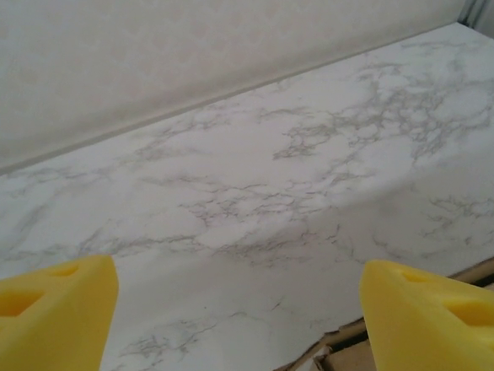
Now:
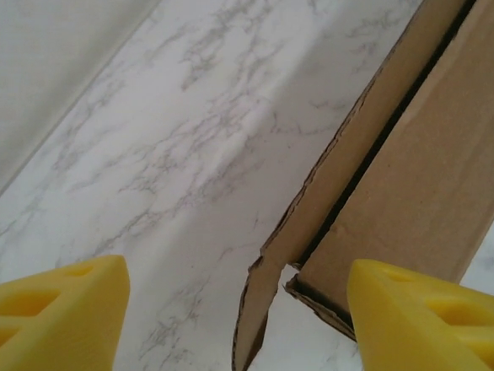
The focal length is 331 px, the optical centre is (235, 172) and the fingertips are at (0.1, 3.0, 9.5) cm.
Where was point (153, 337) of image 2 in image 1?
[140, 345]
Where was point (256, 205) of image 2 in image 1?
[285, 291]
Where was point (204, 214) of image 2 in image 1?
[238, 270]
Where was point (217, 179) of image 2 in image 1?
[264, 248]
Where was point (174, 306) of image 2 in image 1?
[172, 330]
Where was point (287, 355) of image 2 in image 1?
out of view
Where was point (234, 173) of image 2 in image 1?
[280, 253]
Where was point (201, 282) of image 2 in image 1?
[206, 326]
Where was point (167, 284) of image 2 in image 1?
[176, 308]
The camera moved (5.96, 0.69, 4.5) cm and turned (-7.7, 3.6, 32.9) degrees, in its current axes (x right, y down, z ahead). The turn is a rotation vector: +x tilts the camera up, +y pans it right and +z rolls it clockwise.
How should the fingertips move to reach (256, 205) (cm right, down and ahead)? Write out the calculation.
Match in image 1: (285, 291)
Lens distortion: small
With the camera's turn undone = (285, 291) rotated by (7.7, -3.6, -32.9) degrees = (306, 206)
Shift in x = 306 - 256 = 50 px
Pixels from centre = 306 - 235 = 71 px
Depth = (focal length * move right - pixels from centre * move ahead) / shift = (331 * 5.96 - 71 * 4.5) / 50 = (1972.76 - 319.5) / 50 = 1653.26 / 50 = 33.1 cm
Right of the camera = (x - centre x) * depth / focal length = (256 - 235) * 33.1 / 331 = 2.1 cm
Down from the camera = (y - centre y) * depth / focal length = (205 - 172) * 33.1 / 331 = 3.3 cm
From the fingertips = (right, down, depth) - fingertips = (2.1, 3.3, 33.1) - (0.1, 3.0, 9.5) = (2.0, 0.3, 23.6) cm
Between the fingers? no
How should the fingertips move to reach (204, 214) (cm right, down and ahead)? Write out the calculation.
Match in image 1: (238, 270)
Lens distortion: small
With the camera's turn undone = (238, 270) rotated by (7.7, -3.6, -32.9) degrees = (257, 214)
Shift in x = 257 - 204 = 53 px
Pixels from centre = 257 - 235 = 22 px
Depth = (focal length * move right - pixels from centre * move ahead) / shift = (331 * 5.96 - 22 * 4.5) / 53 = (1972.76 - 99) / 53 = 1873.76 / 53 = 35.4 cm
Right of the camera = (x - centre x) * depth / focal length = (204 - 235) * 35.4 / 331 = -3.3 cm
Down from the camera = (y - centre y) * depth / focal length = (214 - 172) * 35.4 / 331 = 4.5 cm
From the fingertips = (right, down, depth) - fingertips = (-3.3, 4.5, 35.4) - (0.1, 3.0, 9.5) = (-3.4, 1.5, 25.9) cm
Between the fingers? no
